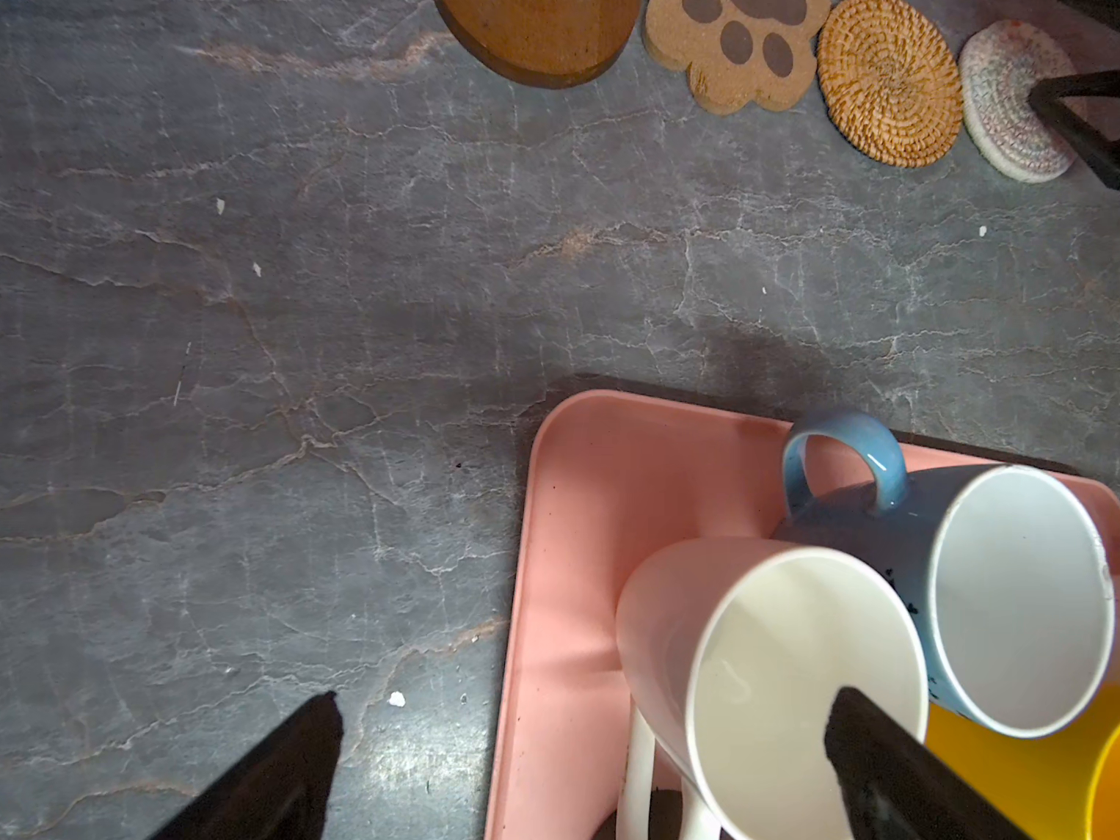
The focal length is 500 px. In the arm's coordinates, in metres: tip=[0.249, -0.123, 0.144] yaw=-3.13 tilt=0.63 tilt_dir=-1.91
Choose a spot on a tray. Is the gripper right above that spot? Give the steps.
Tray: at (650, 472)
Going straight down, the gripper lands at: (506, 593)
Error right in the picture: about 0.070 m
Error up in the picture: about 0.051 m
Picture right, in the arm's axes = (cos(yaw), sin(yaw)) = (cos(-3.13), sin(-3.13)) = (-1.000, -0.012)
Picture up, in the arm's axes = (-sin(yaw), cos(yaw)) = (0.012, -1.000)
Move = error right * picture right + error up * picture up = 0.070 * (-1.000, -0.012) + 0.051 * (0.012, -1.000) = (-0.069, -0.052) m
Goal = tip + move = (0.249, -0.123) + (-0.069, -0.052) = (0.180, -0.175) m
Length of the move = sqrt((-0.069)^2 + (-0.052)^2) = 0.086 m
Lined up (within 0.02 m)? 0.086 >= 0.02, so no
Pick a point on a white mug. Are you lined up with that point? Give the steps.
White mug: at (806, 631)
Going straight down, the gripper lands at: (506, 593)
Error right in the picture: about 0.111 m
Error up in the picture: about -0.009 m
Picture right, in the arm's axes = (cos(yaw), sin(yaw)) = (cos(-3.13), sin(-3.13)) = (-1.000, -0.012)
Picture up, in the arm's axes = (-sin(yaw), cos(yaw)) = (0.012, -1.000)
Move = error right * picture right + error up * picture up = 0.111 * (-1.000, -0.012) + (-0.009) * (0.012, -1.000) = (-0.111, 0.008) m
Goal = tip + move = (0.249, -0.123) + (-0.111, 0.008) = (0.138, -0.115) m
Length of the move = sqrt((-0.111)^2 + 0.008^2) = 0.111 m
Lined up (within 0.02 m)? 0.111 >= 0.02, so no
